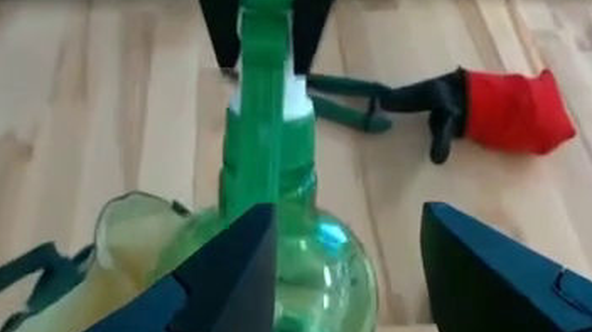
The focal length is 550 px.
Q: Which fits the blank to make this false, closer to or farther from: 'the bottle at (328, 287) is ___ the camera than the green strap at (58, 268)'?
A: farther from
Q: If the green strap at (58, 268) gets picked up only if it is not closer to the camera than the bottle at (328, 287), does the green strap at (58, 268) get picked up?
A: yes
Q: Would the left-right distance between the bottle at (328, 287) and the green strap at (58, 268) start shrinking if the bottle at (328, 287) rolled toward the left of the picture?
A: yes
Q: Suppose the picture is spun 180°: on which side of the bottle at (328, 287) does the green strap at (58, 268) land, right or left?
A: right
